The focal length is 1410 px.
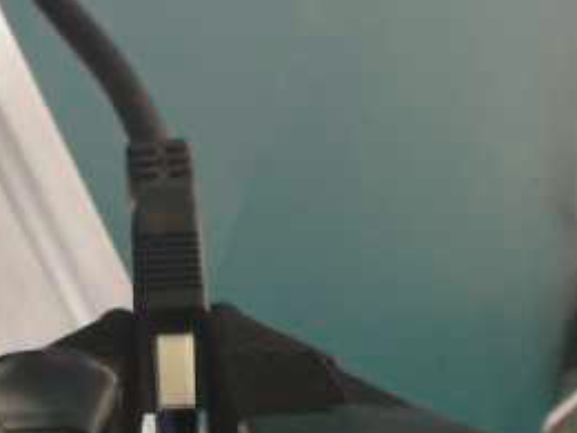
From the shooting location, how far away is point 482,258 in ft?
1.359

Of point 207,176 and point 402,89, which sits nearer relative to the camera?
point 207,176

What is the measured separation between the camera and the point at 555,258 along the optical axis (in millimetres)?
440

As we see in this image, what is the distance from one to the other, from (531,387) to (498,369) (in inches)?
0.62

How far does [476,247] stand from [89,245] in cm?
15.8

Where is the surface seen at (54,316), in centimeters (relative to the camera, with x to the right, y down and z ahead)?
(-4.7, 2.0, 27.9)

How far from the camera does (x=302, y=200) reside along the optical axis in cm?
36.5

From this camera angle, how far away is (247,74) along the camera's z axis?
356 millimetres

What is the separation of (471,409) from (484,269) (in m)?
0.041

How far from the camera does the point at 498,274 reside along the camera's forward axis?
0.419 meters

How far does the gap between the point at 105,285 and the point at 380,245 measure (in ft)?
0.377

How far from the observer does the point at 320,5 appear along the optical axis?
0.377 meters

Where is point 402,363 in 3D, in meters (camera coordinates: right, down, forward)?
(0.031, 0.040, 0.385)

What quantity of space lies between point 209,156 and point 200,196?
1.0cm

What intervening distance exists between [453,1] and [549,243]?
0.263ft

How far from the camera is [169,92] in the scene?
1.109 feet

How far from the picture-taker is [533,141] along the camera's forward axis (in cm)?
43.7

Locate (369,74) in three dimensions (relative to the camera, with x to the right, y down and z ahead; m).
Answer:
(0.022, -0.039, 0.388)

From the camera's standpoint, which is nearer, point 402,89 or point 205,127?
point 205,127

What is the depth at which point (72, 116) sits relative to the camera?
0.317m

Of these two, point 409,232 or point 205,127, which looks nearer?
point 205,127
